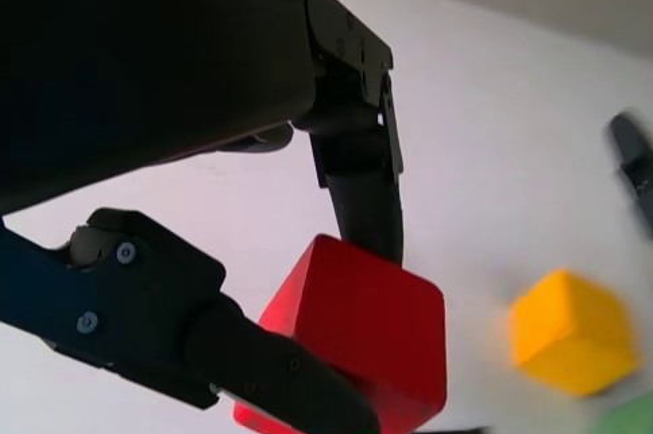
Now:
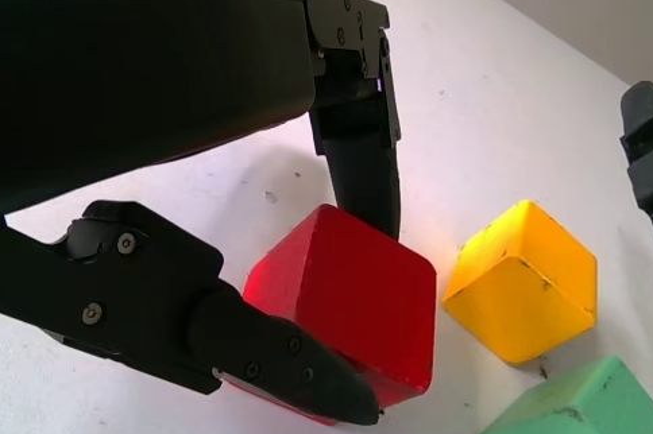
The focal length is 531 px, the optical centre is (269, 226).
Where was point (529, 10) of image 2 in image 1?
out of view
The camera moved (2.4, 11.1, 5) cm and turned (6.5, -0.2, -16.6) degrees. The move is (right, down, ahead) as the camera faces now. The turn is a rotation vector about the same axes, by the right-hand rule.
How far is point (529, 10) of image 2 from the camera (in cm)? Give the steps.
Same point in image 1: out of view, so can't triangulate
Depth by eye ~ 50.9 cm
